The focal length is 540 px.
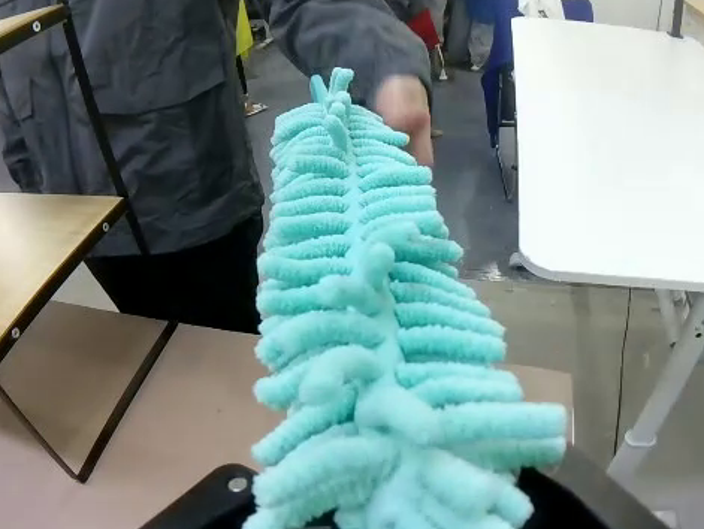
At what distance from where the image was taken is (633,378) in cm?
137.0

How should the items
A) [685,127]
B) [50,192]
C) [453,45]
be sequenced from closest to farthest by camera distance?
1. [50,192]
2. [685,127]
3. [453,45]

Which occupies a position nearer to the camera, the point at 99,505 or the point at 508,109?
the point at 99,505

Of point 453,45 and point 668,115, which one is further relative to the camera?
point 453,45

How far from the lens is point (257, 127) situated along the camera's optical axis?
2.707 m

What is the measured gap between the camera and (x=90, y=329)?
55.7 cm

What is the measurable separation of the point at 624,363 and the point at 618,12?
8.281ft

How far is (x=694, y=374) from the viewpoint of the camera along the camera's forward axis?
4.189ft

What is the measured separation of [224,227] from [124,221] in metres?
0.137

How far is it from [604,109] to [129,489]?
3.029ft

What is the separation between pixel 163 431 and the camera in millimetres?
448

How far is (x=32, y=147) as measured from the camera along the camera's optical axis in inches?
25.73

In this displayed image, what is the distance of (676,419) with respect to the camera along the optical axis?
1184 millimetres

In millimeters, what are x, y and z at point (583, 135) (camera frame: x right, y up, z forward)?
(372, 206, 793)

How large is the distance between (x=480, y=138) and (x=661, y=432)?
5.657ft

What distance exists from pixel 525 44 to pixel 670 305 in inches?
39.42

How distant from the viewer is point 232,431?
44.3cm

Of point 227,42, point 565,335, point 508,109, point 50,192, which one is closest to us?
point 227,42

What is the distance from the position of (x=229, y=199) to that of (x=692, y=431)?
4.072 feet

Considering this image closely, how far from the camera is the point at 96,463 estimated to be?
1.382 feet

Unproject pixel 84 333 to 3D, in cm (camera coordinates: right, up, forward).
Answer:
(-30.2, -8.0, 55.3)

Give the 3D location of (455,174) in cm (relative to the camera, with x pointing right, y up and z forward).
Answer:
(44.7, 39.1, 228.2)

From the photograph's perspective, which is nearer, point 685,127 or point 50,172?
point 50,172
